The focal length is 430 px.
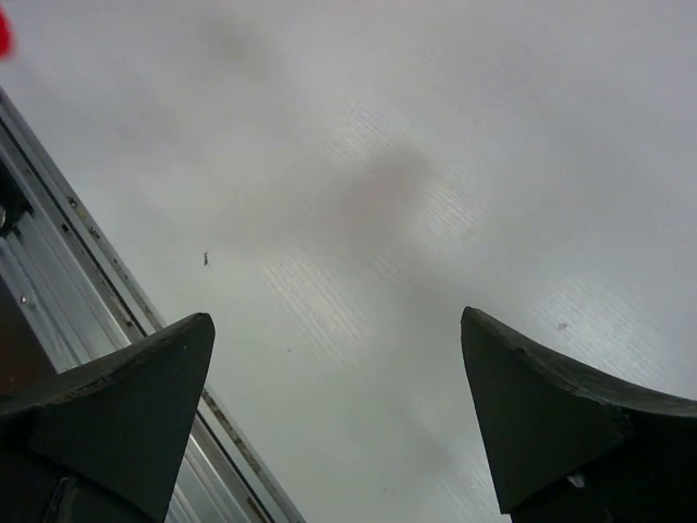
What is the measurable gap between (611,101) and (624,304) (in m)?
0.135

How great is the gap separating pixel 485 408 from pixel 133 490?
0.092 metres

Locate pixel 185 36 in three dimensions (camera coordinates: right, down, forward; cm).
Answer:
(-16.3, -22.5, 42.0)

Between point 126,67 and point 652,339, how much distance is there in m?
0.521

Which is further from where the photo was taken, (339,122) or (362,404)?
(339,122)

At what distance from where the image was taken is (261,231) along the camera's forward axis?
36.6cm

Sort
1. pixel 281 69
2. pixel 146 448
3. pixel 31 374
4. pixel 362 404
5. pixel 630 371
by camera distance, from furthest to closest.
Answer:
pixel 31 374 > pixel 281 69 > pixel 362 404 > pixel 630 371 > pixel 146 448

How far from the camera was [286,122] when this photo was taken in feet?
1.211

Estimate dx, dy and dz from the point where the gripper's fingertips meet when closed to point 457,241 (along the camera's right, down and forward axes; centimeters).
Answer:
(8.2, -3.6, 16.0)

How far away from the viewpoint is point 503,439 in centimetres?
10.8

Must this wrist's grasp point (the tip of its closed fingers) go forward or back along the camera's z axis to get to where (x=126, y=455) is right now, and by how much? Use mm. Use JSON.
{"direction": "back", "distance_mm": 57}

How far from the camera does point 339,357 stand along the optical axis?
330 mm

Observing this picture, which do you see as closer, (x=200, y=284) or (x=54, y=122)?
(x=200, y=284)

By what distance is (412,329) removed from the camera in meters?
0.313

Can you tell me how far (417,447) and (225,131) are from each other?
0.310 metres

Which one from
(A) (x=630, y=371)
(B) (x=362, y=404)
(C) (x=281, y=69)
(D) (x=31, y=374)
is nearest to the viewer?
(A) (x=630, y=371)

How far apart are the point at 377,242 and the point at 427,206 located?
0.151 ft

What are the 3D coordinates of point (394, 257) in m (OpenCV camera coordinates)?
(0.033, -0.005, 0.324)

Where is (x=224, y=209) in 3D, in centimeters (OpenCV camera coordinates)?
(-11.2, -4.9, 38.1)

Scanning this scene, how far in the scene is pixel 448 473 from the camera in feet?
0.966

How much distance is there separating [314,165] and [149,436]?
0.926 feet

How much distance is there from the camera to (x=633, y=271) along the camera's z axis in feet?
0.884

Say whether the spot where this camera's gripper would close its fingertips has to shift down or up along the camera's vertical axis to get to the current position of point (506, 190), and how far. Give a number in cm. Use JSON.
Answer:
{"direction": "up", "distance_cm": 7.2}

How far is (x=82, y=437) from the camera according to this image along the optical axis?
7.7 cm

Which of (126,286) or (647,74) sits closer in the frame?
(647,74)

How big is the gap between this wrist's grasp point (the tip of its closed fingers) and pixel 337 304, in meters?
0.187

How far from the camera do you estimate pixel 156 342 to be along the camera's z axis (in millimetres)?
111
